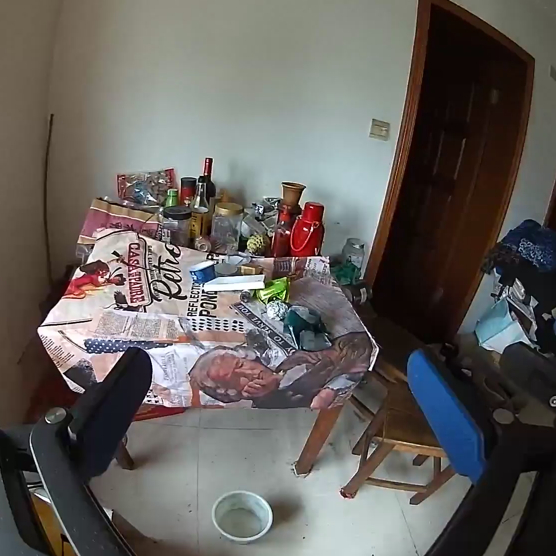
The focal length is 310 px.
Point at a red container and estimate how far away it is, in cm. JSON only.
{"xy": [308, 228], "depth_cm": 96.6}
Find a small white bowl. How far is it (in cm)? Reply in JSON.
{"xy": [241, 515], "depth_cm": 79.6}
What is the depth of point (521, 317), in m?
1.199
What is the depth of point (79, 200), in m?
1.105
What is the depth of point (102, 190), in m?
1.114
